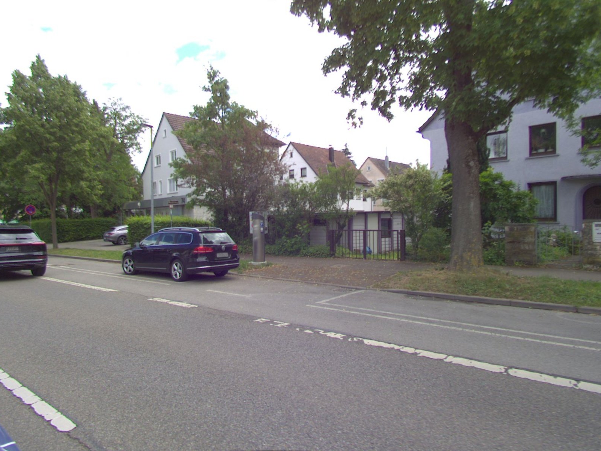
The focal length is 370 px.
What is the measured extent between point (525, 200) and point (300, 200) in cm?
855

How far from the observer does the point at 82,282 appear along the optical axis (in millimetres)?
10492

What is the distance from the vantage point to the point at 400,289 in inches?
347

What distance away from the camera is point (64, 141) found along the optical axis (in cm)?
2335

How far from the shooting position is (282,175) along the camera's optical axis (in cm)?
1826

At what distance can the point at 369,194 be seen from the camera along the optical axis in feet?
45.4

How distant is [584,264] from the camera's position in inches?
437

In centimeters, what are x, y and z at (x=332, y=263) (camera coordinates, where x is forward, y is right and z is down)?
(1354, 111, 133)

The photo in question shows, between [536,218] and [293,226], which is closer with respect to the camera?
[536,218]

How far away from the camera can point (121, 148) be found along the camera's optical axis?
35.8 metres

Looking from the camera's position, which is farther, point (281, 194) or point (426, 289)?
point (281, 194)

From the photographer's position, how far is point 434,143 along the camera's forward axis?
2094 centimetres

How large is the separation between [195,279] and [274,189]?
6.42m

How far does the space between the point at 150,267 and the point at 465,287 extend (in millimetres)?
8571

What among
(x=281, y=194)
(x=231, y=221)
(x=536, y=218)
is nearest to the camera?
(x=536, y=218)

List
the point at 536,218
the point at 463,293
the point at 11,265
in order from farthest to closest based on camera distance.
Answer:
the point at 536,218
the point at 11,265
the point at 463,293

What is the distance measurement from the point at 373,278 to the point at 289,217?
7324 millimetres

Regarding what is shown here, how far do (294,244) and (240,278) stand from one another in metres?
5.50

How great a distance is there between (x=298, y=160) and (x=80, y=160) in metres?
28.3

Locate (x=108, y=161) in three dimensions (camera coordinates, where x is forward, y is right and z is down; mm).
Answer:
(37458, -19832, -6487)

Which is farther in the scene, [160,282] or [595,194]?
[595,194]

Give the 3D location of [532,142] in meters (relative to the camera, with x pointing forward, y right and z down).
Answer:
(18.06, 10.67, -3.73)

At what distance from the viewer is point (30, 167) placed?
2011 centimetres
